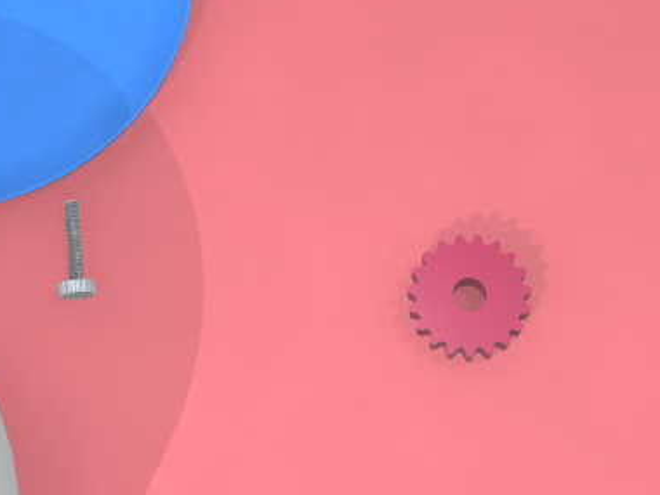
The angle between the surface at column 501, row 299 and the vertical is 90°.
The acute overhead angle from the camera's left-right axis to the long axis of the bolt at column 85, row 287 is 82°.
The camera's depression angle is 75°.
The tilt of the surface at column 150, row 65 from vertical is 70°.
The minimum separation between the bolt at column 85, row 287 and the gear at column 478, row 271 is 13 centimeters.
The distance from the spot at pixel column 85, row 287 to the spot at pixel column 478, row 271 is 16 centimeters.
